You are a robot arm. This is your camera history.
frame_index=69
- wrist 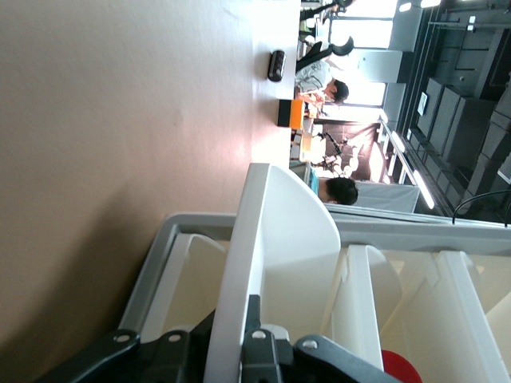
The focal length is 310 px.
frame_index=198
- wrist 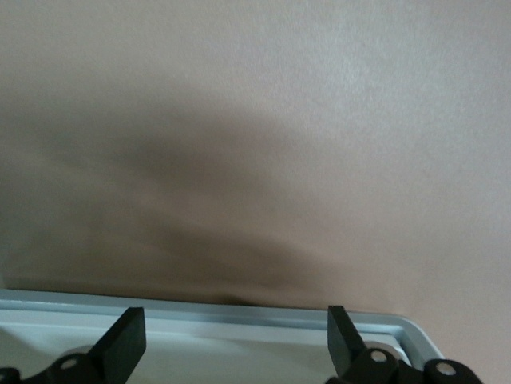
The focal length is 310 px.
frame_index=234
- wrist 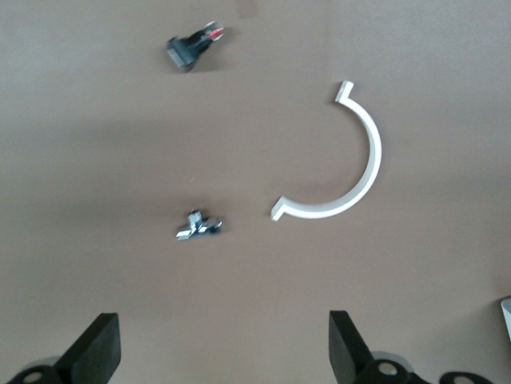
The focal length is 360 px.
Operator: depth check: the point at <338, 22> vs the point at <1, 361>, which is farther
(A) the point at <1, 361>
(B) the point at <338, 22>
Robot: A
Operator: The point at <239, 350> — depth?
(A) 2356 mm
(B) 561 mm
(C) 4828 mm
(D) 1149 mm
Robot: B
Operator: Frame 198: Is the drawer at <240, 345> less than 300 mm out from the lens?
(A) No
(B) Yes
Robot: B
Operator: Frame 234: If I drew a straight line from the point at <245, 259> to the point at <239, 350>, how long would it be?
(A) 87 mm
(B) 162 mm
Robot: B
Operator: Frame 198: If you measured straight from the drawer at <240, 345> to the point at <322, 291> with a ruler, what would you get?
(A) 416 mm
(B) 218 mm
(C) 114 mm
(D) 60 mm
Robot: D
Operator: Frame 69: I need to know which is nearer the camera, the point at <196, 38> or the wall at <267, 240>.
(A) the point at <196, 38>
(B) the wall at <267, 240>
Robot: B
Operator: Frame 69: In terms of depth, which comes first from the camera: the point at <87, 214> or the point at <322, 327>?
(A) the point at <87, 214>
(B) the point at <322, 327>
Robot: A
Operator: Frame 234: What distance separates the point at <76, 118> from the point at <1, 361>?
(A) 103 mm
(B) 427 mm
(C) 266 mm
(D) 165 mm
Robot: B
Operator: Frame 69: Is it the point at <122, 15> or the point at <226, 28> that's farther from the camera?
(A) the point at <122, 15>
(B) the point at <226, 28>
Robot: B
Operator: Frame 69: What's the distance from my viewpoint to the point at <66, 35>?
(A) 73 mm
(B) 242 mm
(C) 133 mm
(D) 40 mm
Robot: C
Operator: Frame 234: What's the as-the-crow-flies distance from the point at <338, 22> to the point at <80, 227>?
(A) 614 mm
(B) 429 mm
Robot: B
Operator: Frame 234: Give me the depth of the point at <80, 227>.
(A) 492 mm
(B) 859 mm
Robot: A
